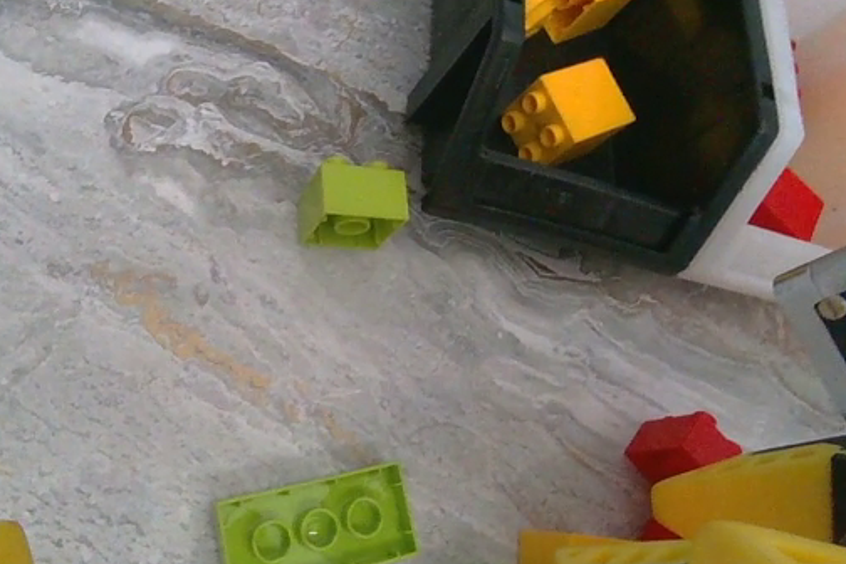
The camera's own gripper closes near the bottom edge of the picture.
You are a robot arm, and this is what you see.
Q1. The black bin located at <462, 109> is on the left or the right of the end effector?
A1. right

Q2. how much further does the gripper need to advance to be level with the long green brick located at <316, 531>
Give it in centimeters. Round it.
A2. 10 cm

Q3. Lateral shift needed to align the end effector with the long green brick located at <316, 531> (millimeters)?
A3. left: 13 mm

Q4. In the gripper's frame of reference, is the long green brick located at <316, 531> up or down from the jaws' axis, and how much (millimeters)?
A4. down: 87 mm

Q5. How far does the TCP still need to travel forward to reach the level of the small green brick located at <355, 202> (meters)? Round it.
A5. 0.15 m

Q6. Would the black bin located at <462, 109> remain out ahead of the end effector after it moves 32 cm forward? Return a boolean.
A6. false

